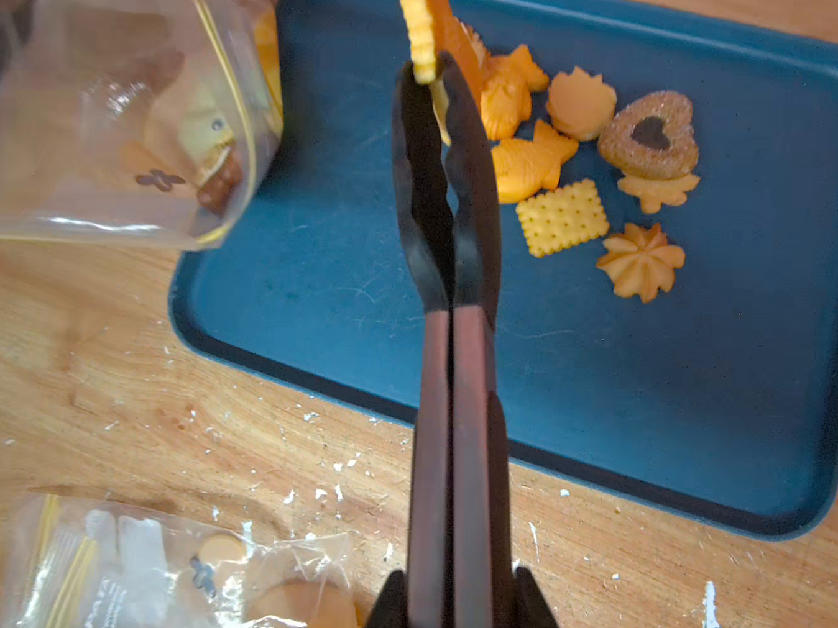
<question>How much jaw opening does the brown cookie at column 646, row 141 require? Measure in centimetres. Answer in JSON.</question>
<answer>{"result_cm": 5.0}</answer>
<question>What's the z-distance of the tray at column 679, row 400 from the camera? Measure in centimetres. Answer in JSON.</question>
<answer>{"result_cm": 23.2}</answer>
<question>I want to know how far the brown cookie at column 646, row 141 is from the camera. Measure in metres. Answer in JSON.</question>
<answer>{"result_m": 0.229}</answer>
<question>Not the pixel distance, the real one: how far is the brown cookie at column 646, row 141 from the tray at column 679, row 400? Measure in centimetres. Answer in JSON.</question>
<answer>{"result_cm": 13.4}</answer>
